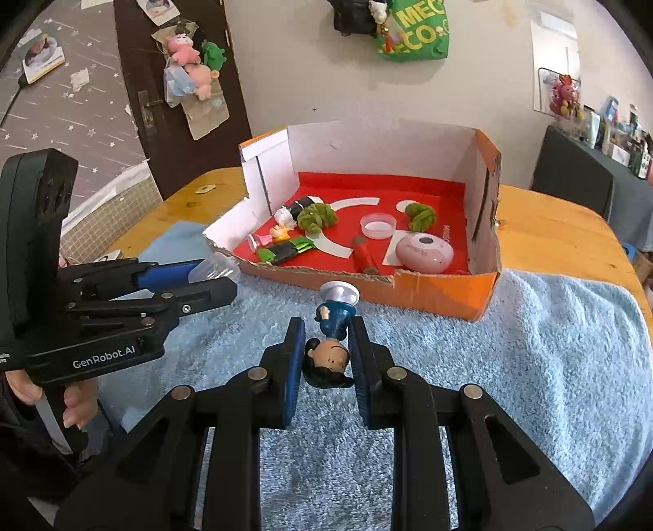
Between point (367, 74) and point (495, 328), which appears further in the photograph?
point (367, 74)

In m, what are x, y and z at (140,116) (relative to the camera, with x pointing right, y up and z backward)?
(-0.891, 0.702, -0.818)

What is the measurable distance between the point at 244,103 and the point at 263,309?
1698 mm

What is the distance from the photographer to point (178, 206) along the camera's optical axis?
0.471 meters

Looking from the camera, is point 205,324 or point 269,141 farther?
point 269,141

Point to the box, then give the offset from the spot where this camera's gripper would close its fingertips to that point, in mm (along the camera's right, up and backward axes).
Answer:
(441,294), offset (79, 14, -30)

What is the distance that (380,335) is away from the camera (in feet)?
0.598

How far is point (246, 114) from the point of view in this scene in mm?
1455

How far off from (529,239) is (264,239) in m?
0.324

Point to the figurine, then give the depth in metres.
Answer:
[329, 360], 0.103 metres

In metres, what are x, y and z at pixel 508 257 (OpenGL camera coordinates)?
(0.201, 0.004, -0.223)

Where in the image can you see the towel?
(531, 368)

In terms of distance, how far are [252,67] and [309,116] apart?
20.05 inches

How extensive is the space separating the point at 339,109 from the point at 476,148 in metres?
1.136

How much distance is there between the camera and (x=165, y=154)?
102.5 cm

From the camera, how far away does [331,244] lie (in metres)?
0.271

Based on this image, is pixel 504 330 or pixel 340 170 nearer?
pixel 504 330

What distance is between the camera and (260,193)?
0.320 metres

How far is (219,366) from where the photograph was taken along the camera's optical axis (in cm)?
18.0

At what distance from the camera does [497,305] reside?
17.8 cm
